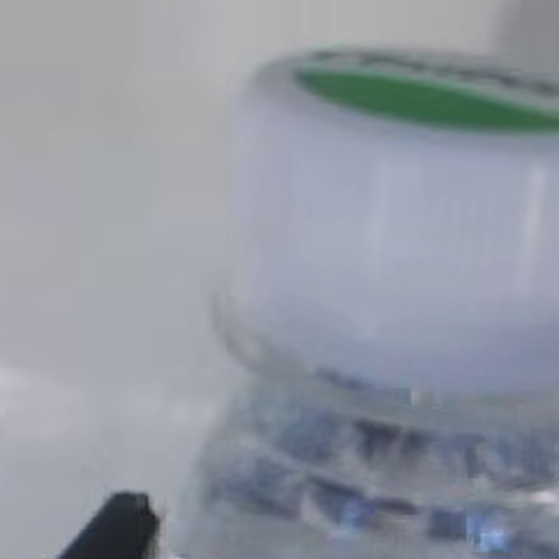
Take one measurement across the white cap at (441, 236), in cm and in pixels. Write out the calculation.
Actual span ≈ 4.2 cm
Endpoints: (426, 391), (460, 55)
Apparent span = sqrt((460 - 426)^2 + (391 - 55)^2) = 338 px
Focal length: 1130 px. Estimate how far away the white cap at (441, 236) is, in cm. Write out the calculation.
Depth = focal length * actual span / apparent span = 1130 * 4.2 / 338 = 14.0 cm
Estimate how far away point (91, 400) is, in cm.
16.0
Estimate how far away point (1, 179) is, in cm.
14.7
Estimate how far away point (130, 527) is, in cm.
10.7
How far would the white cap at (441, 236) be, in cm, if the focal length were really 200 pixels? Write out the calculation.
Depth = focal length * actual span / apparent span = 200 * 4.2 / 338 = 2.5 cm
